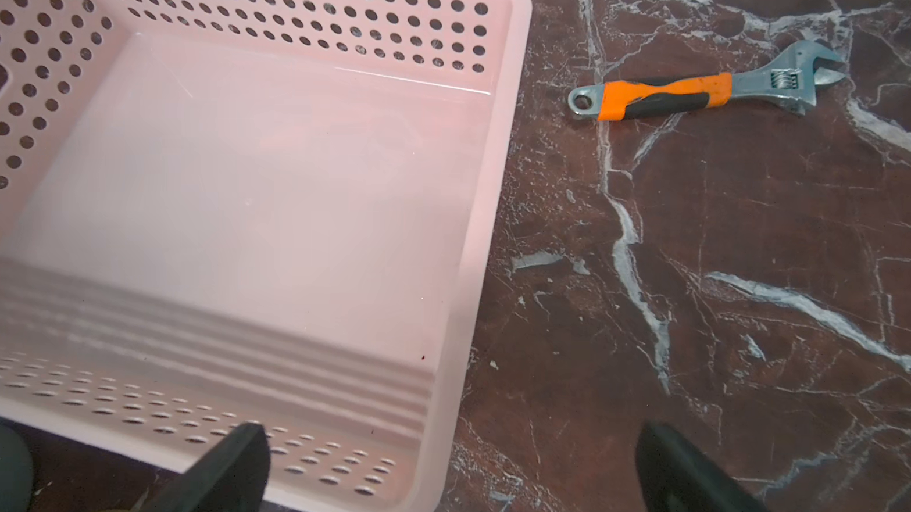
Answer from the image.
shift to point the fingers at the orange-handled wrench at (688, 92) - 16.7 centimetres to the right and 3.9 centimetres up
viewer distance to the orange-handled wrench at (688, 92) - 28.0 centimetres
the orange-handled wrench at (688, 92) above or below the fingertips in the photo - above
